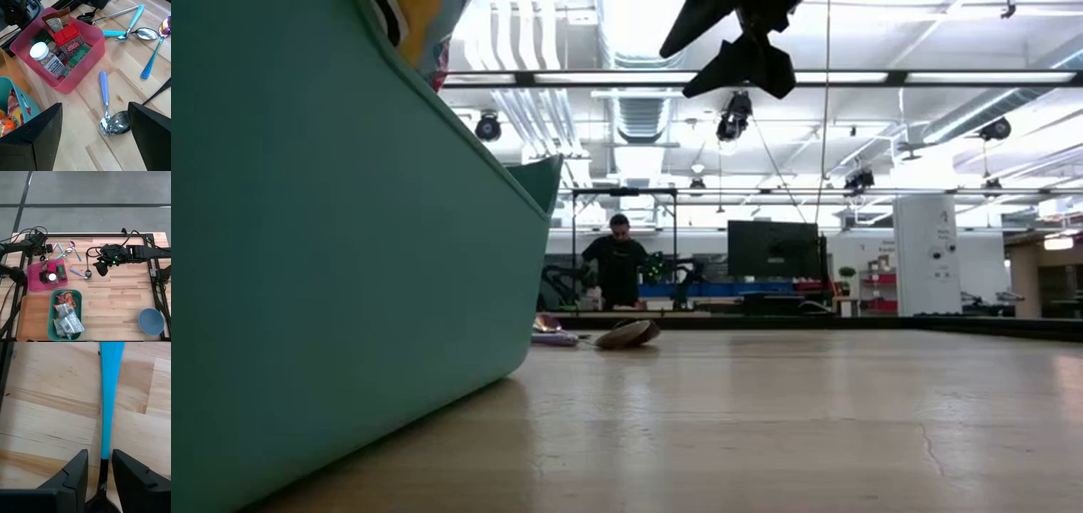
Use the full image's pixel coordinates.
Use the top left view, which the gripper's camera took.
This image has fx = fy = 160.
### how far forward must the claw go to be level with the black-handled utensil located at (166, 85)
8.5 inches

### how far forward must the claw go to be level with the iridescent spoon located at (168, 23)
12.2 inches

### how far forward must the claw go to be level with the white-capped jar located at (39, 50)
10.5 inches

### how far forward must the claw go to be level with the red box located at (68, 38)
11.8 inches

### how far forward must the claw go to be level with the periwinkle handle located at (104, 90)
9.7 inches

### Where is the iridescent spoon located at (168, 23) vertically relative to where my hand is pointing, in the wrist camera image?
2.5 inches up

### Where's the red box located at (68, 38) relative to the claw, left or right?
Left

